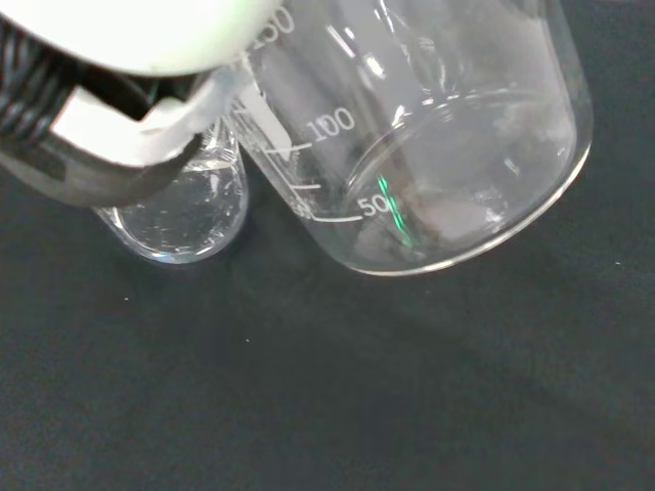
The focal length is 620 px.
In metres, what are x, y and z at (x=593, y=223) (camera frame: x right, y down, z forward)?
(0.127, -0.011, 0.304)

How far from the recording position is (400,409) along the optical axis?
0.892 ft

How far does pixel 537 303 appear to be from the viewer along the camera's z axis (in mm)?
290

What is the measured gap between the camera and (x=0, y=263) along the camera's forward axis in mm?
283

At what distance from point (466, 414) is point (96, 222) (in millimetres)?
188

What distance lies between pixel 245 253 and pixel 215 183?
3.6cm

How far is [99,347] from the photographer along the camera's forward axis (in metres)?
0.27

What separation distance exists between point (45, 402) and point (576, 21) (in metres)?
0.32

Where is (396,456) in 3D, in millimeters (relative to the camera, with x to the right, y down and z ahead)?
(28, 89, 266)

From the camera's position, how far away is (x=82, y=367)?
0.27 metres

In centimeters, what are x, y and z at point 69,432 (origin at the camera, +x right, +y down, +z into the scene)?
(-10.8, 7.7, 26.2)

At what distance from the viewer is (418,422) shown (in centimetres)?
27.0

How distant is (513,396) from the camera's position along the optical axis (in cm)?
27.6

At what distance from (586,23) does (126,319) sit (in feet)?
0.93

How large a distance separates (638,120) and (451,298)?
0.457 feet

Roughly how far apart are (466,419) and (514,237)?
8.9 centimetres

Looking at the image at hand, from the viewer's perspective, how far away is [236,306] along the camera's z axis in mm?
282

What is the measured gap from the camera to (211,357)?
275mm
